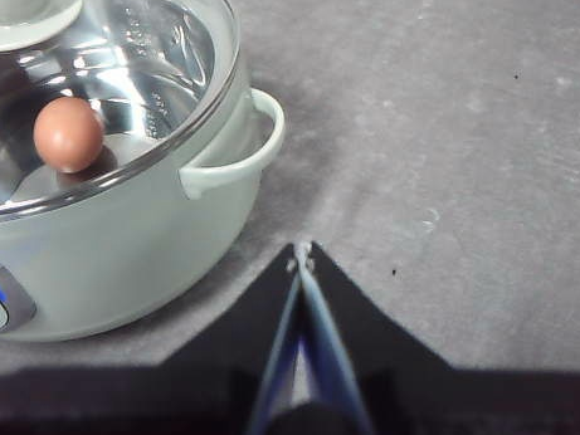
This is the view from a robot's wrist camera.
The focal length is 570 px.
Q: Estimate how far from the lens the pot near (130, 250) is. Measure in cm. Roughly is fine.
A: I'd say 30 cm.
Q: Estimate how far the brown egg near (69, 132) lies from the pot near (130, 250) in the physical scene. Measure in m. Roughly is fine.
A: Looks like 0.11 m.
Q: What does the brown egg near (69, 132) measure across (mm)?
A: The brown egg near (69, 132): about 44 mm.
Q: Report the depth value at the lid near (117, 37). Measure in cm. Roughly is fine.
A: Estimated at 41 cm.
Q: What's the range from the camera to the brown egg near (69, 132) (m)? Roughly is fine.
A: Roughly 0.36 m.
